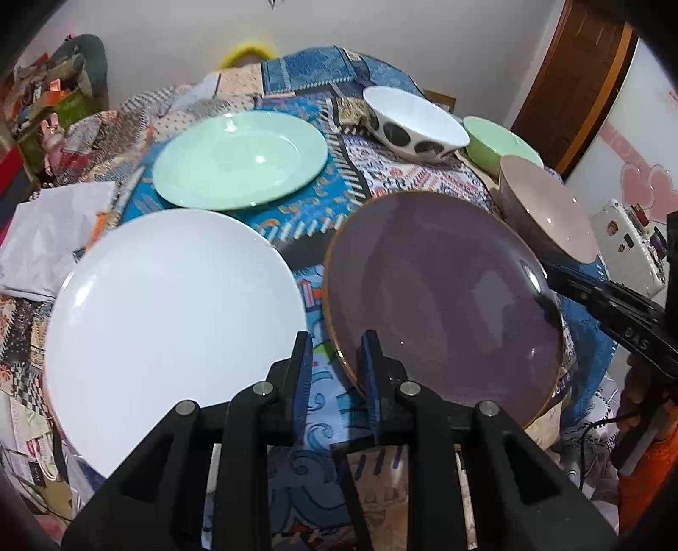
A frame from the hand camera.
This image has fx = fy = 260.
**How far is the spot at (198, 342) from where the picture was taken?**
131 mm

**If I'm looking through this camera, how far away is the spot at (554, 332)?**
144 mm

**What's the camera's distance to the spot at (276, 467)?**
107 mm

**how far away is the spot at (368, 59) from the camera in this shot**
593 mm

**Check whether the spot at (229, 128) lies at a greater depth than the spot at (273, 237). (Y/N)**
Y

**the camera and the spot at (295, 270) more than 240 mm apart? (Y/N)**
N

